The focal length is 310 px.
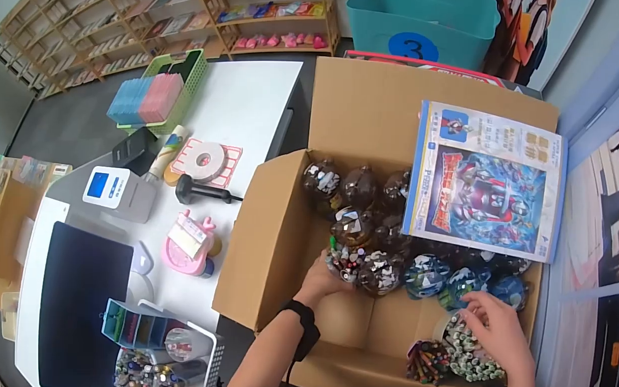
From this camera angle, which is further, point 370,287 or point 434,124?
point 370,287

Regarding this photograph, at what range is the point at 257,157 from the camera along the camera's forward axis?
84.0 centimetres

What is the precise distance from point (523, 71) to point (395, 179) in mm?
491

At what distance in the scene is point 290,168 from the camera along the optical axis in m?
0.63

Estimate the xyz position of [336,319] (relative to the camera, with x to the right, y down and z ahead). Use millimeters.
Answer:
(57, 276, 639)

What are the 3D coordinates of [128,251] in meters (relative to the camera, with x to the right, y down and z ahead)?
(-0.448, 0.125, 0.655)

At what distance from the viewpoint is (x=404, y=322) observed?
2.004ft

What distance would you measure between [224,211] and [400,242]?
1.503 ft

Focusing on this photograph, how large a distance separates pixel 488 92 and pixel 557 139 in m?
0.16

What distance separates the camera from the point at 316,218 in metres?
0.75

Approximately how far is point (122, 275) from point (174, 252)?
6.07 inches

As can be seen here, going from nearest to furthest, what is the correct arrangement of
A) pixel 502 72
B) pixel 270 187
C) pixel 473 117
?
pixel 473 117, pixel 270 187, pixel 502 72

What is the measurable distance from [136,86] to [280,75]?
492mm

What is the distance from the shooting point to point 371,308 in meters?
0.64

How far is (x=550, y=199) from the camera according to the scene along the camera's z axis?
0.41m

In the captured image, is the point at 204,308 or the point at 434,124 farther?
the point at 204,308

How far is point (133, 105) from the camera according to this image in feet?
2.76

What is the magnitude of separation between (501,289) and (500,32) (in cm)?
84.5

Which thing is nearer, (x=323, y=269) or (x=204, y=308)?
(x=323, y=269)

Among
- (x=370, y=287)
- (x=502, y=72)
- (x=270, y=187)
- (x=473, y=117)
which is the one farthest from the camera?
(x=502, y=72)

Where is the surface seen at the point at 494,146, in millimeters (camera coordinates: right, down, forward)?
(302, -88, 444)

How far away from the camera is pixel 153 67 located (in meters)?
1.02

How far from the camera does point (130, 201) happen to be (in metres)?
0.76
